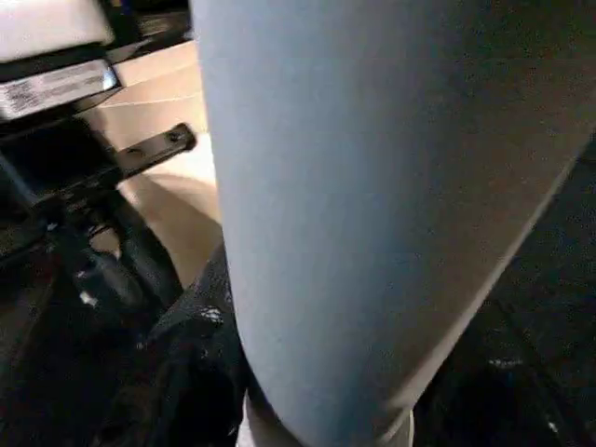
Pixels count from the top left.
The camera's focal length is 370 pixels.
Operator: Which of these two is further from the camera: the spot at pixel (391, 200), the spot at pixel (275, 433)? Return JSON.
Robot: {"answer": "spot at pixel (275, 433)"}
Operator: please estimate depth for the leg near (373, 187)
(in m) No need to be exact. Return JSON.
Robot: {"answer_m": 0.05}
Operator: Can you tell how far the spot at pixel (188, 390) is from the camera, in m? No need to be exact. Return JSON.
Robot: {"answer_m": 0.06}
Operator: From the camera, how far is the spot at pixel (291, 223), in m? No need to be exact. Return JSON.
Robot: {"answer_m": 0.05}
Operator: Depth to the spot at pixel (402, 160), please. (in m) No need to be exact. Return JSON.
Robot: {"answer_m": 0.04}
